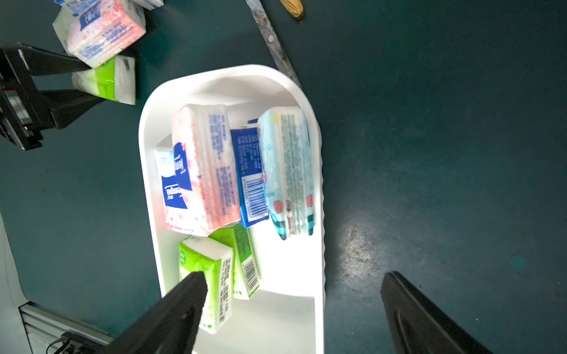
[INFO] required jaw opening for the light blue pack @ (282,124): 30 millimeters
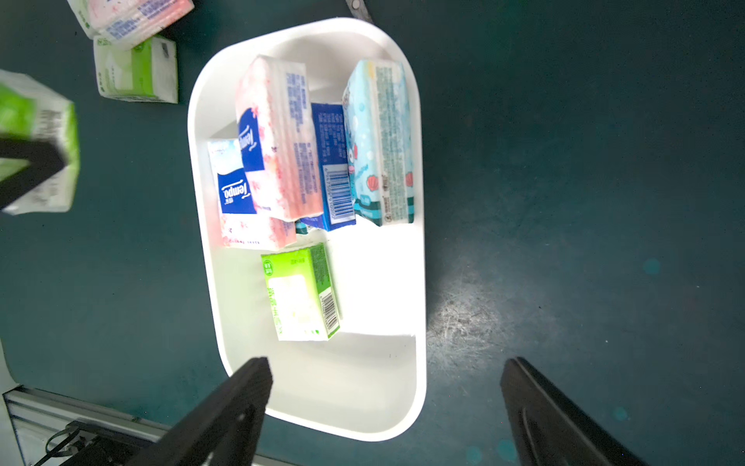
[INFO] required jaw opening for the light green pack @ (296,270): 56 millimeters
